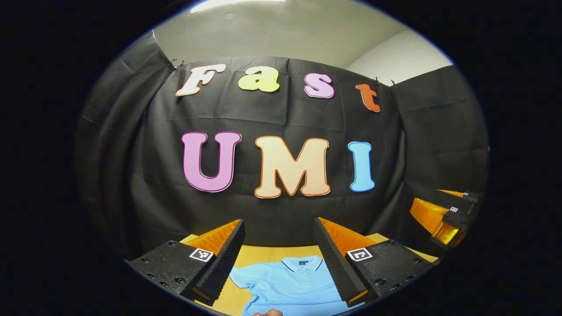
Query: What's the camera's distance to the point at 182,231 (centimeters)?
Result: 51.9 centimeters
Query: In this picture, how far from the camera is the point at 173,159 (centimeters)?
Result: 55.8 centimeters
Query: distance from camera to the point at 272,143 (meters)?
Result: 0.612 meters
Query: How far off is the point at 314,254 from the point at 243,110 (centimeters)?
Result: 84.5 centimeters
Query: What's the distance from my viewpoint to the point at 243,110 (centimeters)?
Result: 64.3 centimeters
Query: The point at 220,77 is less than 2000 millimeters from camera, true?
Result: yes
